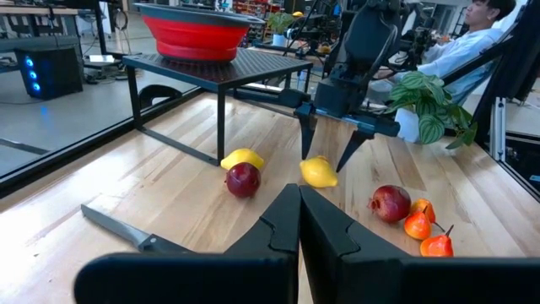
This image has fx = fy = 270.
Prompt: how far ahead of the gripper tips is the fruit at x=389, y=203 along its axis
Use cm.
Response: About 21.6 centimeters.

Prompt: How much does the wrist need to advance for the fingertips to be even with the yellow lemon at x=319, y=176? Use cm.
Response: About 28.0 centimeters.

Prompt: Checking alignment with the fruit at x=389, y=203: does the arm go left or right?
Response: Right.

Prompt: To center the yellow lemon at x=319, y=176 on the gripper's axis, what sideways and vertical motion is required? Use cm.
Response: 6.0 centimeters right, 11.6 centimeters down.

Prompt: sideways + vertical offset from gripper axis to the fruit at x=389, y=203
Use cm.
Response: 14.3 centimeters right, 12.7 centimeters down.

